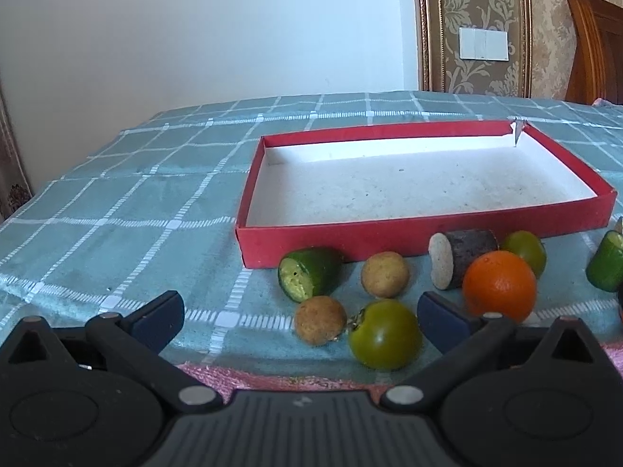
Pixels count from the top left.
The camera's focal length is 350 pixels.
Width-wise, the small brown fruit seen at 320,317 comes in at 3cm.
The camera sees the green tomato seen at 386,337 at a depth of 15cm.
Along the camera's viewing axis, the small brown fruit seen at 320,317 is 17cm out.
